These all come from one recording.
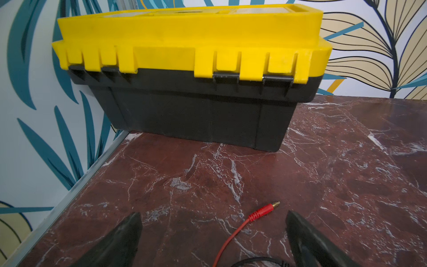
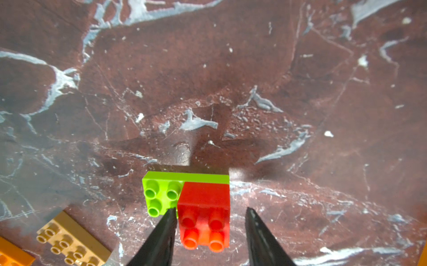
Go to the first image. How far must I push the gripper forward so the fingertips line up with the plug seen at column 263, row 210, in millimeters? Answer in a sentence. It's 60 millimeters.
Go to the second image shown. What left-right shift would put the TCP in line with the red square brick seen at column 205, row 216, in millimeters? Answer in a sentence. That's 4 millimeters to the left.
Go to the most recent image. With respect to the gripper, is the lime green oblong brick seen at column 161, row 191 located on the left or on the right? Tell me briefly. Left, I think.
